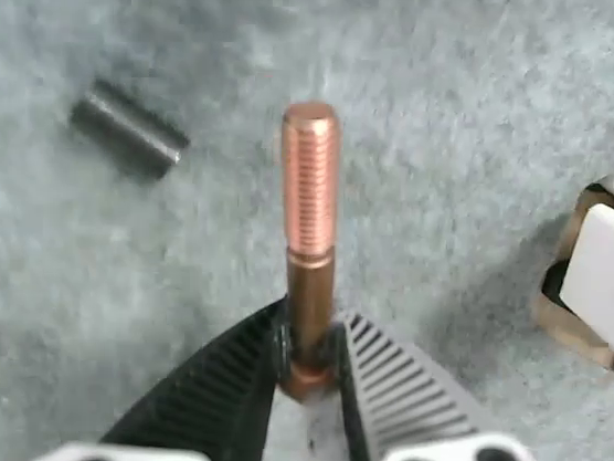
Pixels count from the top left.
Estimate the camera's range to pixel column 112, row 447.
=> roughly 7.5 cm
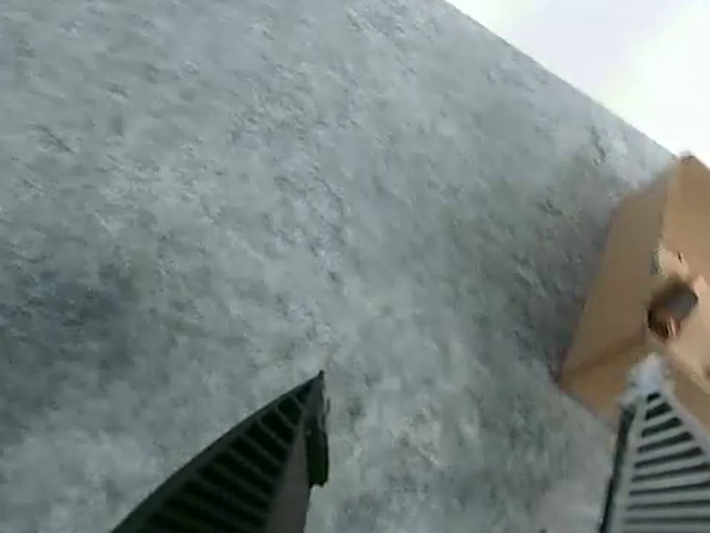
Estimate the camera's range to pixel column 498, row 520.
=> roughly 23.9 cm
